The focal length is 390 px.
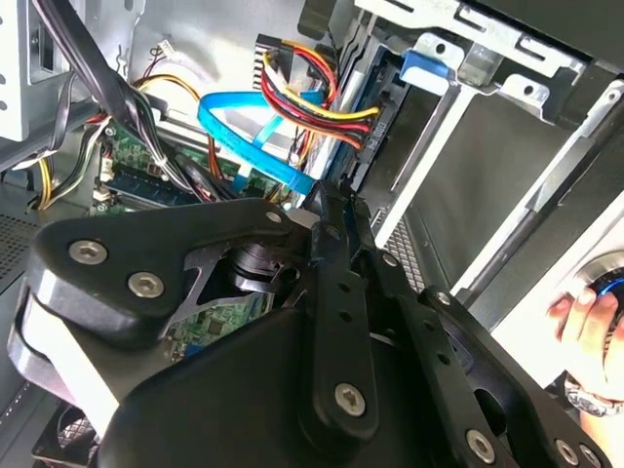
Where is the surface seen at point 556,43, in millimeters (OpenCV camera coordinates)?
(77, -59, 119)

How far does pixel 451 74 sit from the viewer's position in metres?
0.14

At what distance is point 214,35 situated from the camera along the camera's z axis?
10.77 inches

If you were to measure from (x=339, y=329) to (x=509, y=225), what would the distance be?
0.11 metres

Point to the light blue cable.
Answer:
[241,147]

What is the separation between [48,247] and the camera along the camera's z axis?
6.7 centimetres

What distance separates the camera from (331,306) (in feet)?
0.27

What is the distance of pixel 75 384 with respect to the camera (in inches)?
2.58

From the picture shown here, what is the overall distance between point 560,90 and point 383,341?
108mm

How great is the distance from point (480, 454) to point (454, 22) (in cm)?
11.5

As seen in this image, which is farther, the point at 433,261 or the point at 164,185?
the point at 164,185

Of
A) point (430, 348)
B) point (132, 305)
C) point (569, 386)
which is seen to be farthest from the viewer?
point (569, 386)

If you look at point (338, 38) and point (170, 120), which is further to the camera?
point (170, 120)

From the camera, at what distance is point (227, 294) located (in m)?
0.11

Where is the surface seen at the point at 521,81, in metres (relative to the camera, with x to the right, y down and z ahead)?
(0.074, -0.053, 0.135)

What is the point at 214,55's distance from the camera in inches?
11.03

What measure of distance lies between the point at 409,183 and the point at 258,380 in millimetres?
119

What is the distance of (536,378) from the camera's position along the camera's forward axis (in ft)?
1.52
